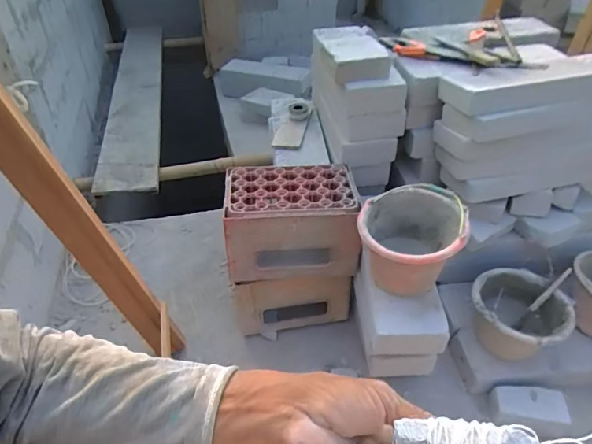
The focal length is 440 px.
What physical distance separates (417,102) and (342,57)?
0.312m

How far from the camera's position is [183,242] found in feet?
7.125

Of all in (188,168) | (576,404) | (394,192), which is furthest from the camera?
(188,168)

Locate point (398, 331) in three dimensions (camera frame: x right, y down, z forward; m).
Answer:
(0.295, 0.316, 1.273)

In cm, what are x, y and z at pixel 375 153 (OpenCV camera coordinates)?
(29.3, -25.0, 162.4)

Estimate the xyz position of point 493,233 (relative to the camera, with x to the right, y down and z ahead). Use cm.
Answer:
(72.1, 4.1, 161.5)

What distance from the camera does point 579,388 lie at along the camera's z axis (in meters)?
1.513

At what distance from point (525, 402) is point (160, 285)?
59.57 inches

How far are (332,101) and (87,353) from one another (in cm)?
132.3

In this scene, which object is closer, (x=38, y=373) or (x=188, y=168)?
(x=38, y=373)

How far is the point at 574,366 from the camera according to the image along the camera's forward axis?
1.509 meters

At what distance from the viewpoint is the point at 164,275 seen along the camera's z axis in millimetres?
2062

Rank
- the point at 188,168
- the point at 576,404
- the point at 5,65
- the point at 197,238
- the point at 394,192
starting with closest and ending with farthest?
the point at 394,192
the point at 576,404
the point at 5,65
the point at 197,238
the point at 188,168

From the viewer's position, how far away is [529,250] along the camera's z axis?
5.230 feet

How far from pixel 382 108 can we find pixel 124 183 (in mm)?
1410

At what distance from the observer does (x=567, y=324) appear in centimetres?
135.4

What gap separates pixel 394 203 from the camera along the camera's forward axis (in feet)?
4.373

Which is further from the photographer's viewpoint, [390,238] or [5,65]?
[5,65]

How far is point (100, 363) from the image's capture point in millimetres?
338

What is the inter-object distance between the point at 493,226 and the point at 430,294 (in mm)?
476

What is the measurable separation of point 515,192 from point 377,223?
562 millimetres

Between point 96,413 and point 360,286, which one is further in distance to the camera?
point 360,286

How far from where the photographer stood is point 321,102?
164.6 centimetres
